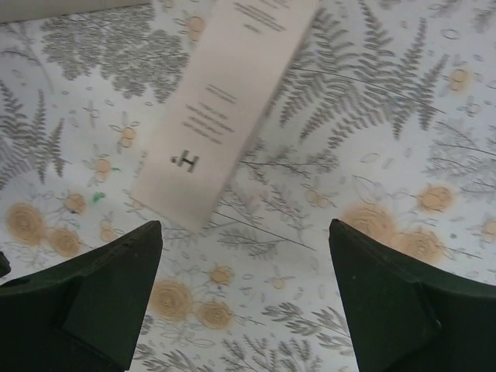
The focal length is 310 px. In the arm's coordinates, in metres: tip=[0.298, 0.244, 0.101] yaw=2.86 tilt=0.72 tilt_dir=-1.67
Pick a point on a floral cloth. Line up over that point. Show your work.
Floral cloth: pixel (376, 139)
Spot straight below the gripper: (264, 195)
Offset right in the image ~ 0.079 m
Offset up in the image ~ 0.043 m
Image right, in the arm's axes = (cos(yaw), sin(yaw)) = (cos(2.86), sin(2.86)) = (-0.961, 0.278)
Image up, in the arm's axes = (-sin(yaw), cos(yaw)) = (-0.278, -0.961)
Move = offset right * image right + offset up * image up = 0.079 * (-0.961, 0.278) + 0.043 * (-0.278, -0.961) = (-0.088, -0.019) m
New position = tip + move = (0.298, 0.244) + (-0.088, -0.019) = (0.210, 0.225) m
Distance to move = sqrt((-0.088)**2 + (-0.019)**2) = 0.090 m
Already lined up (within 0.02 m)? 0.090 >= 0.02, so no
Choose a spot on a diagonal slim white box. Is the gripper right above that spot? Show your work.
Diagonal slim white box: pixel (252, 38)
Spot straight below the gripper: (264, 195)
Offset right in the image ~ -0.009 m
Offset up in the image ~ 0.113 m
Image right, in the arm's axes = (cos(yaw), sin(yaw)) = (cos(2.86), sin(2.86)) = (-0.961, 0.278)
Image up, in the arm's axes = (-sin(yaw), cos(yaw)) = (-0.278, -0.961)
Move = offset right * image right + offset up * image up = -0.009 * (-0.961, 0.278) + 0.113 * (-0.278, -0.961) = (-0.023, -0.111) m
New position = tip + move = (0.298, 0.244) + (-0.023, -0.111) = (0.275, 0.133) m
Distance to move = sqrt((-0.023)**2 + (-0.111)**2) = 0.113 m
Lined up (within 0.02 m)? 0.113 >= 0.02, so no
